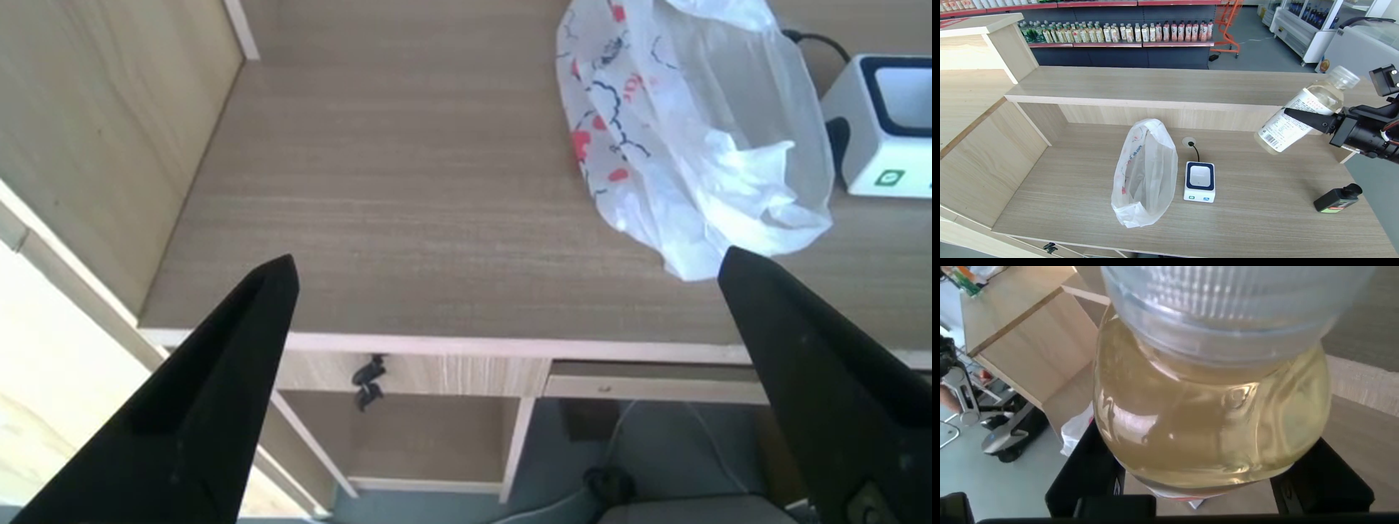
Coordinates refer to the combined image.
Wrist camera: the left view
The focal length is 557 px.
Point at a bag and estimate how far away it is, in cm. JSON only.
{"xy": [691, 133], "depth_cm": 34.1}
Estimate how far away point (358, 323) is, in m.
0.40
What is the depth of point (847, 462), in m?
0.09
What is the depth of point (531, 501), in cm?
99.6
